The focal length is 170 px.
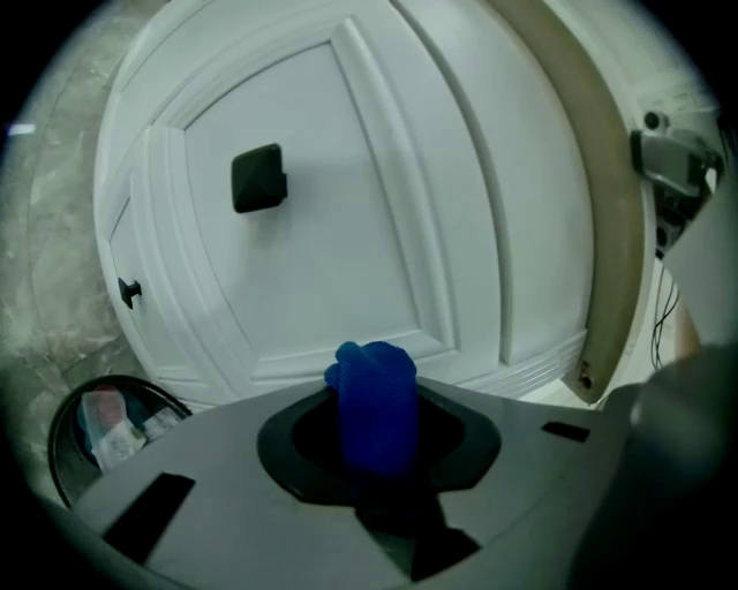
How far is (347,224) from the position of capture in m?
0.088

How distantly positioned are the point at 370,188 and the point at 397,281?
0.174 ft

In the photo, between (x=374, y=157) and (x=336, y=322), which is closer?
(x=374, y=157)

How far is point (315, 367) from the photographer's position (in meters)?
0.114

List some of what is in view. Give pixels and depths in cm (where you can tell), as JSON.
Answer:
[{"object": "white sink cabinet door", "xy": [345, 229], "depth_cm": 8.9}, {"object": "blue cloth", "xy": [375, 396]}, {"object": "black square knob", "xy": [256, 178], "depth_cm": 6.2}]

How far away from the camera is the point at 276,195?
0.067 metres

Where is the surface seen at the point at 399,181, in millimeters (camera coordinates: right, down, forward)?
(14, -56, 77)

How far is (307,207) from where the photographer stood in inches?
3.32

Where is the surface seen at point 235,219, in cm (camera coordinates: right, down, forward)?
(-8.0, -4.4, 8.4)

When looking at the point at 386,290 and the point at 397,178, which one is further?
the point at 386,290

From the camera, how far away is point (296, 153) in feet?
0.236

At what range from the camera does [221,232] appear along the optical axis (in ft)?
0.281

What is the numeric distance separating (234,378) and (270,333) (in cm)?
6.6

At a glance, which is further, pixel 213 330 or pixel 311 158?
pixel 213 330

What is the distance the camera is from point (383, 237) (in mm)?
91

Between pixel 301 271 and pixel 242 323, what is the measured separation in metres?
0.060

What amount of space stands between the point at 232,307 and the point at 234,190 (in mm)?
76

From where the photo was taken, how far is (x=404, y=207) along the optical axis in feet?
0.273
